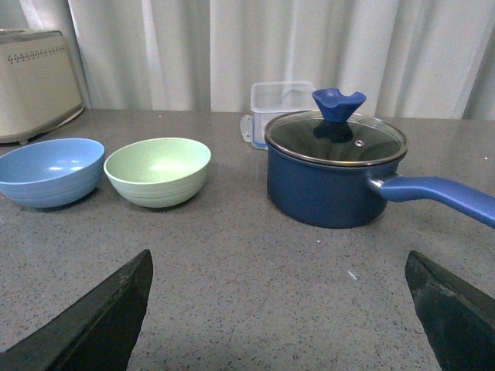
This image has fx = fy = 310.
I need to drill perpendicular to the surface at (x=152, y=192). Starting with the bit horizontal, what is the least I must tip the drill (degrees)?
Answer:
13 deg.
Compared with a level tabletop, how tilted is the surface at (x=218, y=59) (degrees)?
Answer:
85 deg.
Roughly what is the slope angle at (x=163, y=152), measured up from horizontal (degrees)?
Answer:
71 deg.
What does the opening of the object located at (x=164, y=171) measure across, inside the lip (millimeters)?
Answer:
126 mm.
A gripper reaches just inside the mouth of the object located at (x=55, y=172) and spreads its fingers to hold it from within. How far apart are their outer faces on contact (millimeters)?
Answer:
125 mm.
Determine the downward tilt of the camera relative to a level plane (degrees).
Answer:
30 deg.
